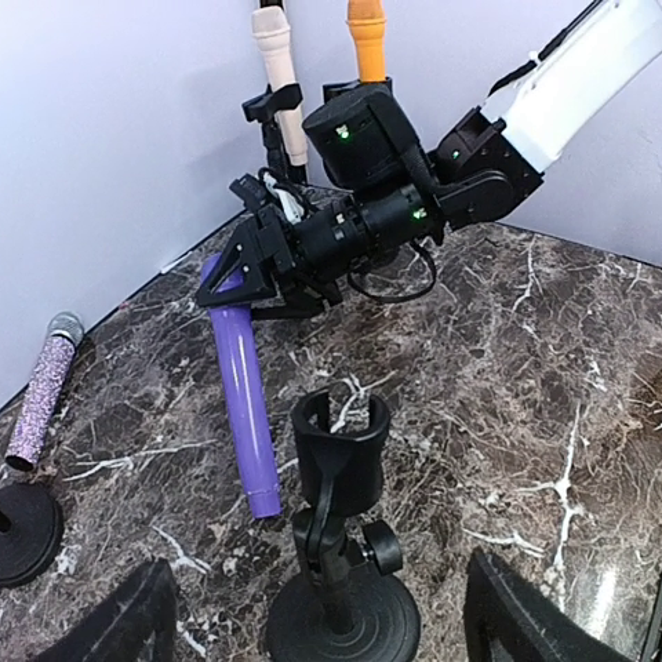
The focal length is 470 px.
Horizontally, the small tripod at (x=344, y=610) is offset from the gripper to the right.
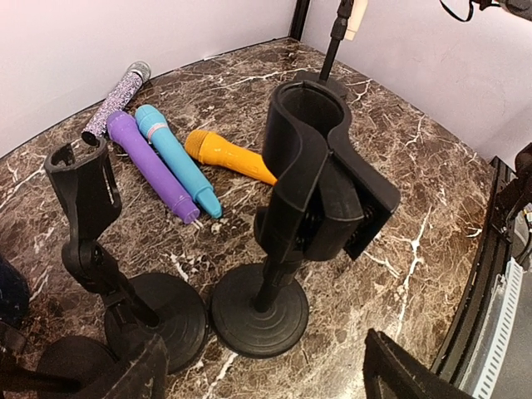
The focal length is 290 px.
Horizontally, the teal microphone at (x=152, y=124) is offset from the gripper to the left.
